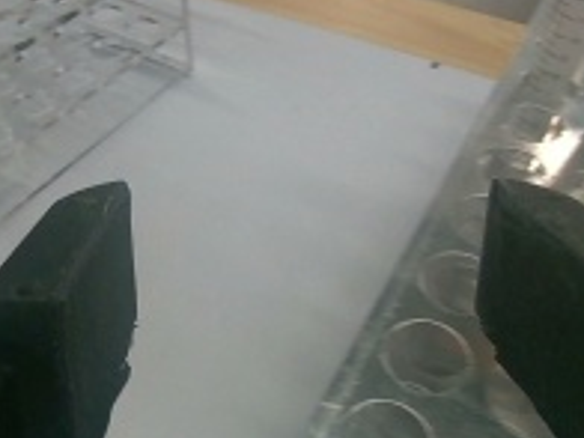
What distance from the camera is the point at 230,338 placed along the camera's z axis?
0.232m

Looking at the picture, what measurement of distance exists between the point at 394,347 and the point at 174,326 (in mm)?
111

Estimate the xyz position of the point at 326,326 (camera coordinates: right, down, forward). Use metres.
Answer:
(0.012, 0.039, 0.236)

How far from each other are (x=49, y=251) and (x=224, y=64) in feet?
0.934

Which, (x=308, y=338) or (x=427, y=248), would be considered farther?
(x=308, y=338)

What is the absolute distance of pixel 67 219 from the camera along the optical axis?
0.290ft

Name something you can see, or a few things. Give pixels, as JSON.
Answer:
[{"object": "clear plastic rack", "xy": [10, 40]}]

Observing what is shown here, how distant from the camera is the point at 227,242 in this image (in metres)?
0.263

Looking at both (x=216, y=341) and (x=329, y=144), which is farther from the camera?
(x=329, y=144)

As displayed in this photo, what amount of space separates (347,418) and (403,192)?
6.49 inches

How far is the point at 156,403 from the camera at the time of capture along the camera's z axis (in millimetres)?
214

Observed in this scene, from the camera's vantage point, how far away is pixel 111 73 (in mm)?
292

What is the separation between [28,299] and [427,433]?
91 mm

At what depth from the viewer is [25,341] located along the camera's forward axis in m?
0.069

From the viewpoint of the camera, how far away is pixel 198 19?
1.249 feet

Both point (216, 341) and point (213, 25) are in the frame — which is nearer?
point (216, 341)

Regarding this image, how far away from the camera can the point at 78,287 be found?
7.5cm

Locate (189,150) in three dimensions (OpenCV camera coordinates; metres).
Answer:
(-0.048, -0.032, 0.301)
